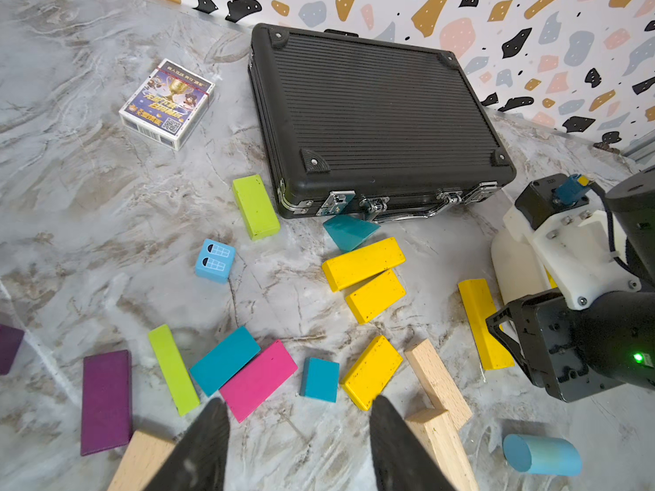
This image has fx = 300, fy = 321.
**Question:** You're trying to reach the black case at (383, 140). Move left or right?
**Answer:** right

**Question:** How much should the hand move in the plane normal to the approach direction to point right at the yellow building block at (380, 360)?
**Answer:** right: 2.9 in, down: 4.9 in

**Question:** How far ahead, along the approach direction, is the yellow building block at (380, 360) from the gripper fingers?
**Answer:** 5.3 in

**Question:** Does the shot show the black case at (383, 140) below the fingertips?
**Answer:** no

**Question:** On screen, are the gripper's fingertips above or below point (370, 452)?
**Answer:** above

